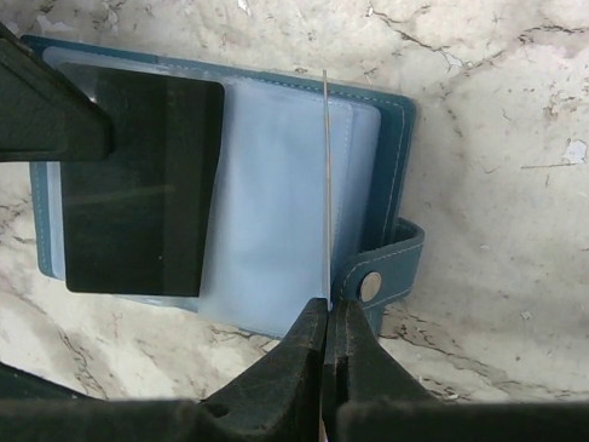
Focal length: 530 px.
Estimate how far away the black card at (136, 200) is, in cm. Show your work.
True size ≈ 8.1 cm
Opposite edges: (132, 293), (142, 72)
Size in pixels = √((142 − 132)² + (293 − 72)²) = 221 px
Distance = focal length × true size ÷ size in pixels = 530 × 8.1 ÷ 221 = 19.4 cm
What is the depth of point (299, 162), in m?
0.184
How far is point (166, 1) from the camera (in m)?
0.195
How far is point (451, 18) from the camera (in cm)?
16.7
